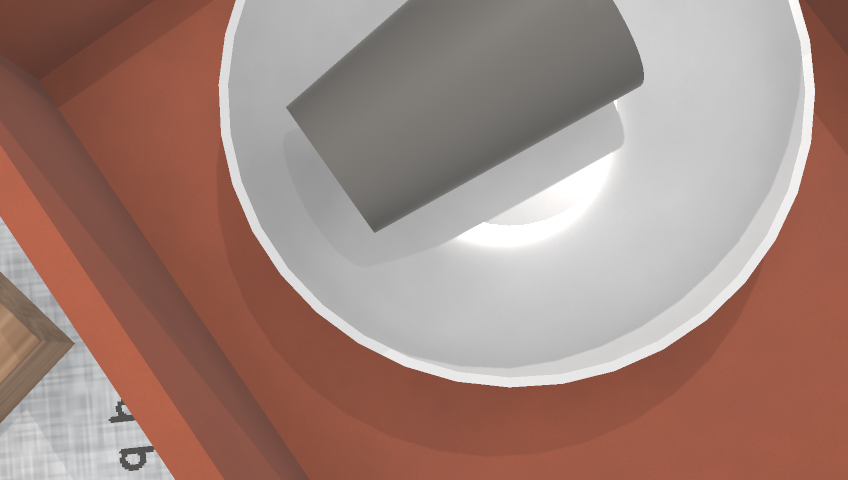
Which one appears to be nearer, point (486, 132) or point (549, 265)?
point (486, 132)

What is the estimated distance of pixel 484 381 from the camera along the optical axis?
39.0 cm

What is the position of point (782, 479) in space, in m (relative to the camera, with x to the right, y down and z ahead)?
(0.122, 0.082, 0.434)

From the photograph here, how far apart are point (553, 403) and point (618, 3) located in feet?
0.463

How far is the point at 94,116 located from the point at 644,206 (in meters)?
0.198

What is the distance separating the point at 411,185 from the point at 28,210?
117 mm

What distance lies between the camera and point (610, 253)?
1.427ft

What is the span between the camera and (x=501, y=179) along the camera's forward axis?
44.5 centimetres

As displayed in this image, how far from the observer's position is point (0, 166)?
33.8 centimetres

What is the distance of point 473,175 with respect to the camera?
0.407 m

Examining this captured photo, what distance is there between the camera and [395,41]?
15.41 inches

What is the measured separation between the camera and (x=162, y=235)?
45.3 cm

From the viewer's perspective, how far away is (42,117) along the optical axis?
0.420m

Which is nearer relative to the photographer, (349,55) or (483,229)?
(349,55)

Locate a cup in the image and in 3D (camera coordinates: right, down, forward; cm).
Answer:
(460, 94), at (1.1, -4.4, 38.5)

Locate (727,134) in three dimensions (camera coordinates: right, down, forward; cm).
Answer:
(10.1, -3.5, 42.7)

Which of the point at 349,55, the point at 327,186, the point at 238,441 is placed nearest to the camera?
the point at 238,441

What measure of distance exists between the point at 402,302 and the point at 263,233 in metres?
0.055
